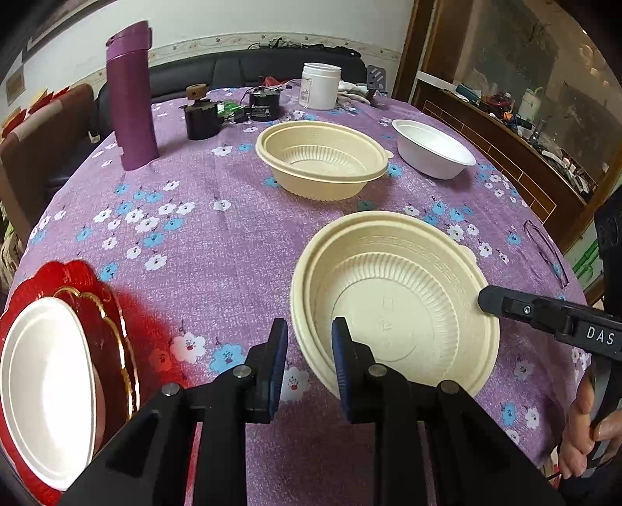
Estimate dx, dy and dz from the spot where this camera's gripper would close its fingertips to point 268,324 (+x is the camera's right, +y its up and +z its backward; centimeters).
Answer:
(-2.8, -0.8, -2.8)

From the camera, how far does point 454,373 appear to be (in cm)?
12.3

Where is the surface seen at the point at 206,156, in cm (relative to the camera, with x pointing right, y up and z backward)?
(-14.3, 14.5, -28.3)

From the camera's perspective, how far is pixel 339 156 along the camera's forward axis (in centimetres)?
29.3

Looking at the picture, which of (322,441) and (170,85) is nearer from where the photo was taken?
(322,441)

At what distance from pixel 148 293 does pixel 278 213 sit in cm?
14.0

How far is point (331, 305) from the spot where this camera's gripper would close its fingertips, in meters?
0.04

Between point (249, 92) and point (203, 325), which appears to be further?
point (249, 92)

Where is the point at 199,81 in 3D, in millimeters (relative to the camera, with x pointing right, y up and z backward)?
(-637, 1035, -966)

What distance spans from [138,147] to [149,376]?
29.5 centimetres

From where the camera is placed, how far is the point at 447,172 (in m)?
0.29

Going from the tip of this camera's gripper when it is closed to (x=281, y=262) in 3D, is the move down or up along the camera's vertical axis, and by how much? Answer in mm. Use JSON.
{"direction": "up", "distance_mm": 35}

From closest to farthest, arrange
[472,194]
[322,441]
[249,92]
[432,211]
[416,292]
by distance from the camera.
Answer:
[322,441], [416,292], [432,211], [472,194], [249,92]

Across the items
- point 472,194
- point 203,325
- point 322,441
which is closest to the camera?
point 322,441

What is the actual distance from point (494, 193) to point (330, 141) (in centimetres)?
31.6

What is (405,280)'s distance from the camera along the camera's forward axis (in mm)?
179

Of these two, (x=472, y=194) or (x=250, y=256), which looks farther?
(x=472, y=194)

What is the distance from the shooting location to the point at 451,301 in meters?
0.16

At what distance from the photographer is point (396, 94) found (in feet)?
4.34

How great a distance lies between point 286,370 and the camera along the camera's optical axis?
0.14 m

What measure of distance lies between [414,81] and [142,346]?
6.000ft

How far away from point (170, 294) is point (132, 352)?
0.07 meters

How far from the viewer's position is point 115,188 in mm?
230

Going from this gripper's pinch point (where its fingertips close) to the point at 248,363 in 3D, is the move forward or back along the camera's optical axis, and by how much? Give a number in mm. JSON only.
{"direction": "back", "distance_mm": 45}

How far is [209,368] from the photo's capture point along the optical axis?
133 mm

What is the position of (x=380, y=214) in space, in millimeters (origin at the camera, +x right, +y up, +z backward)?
(50, 34, -165)

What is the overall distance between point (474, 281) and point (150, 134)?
1.342 feet
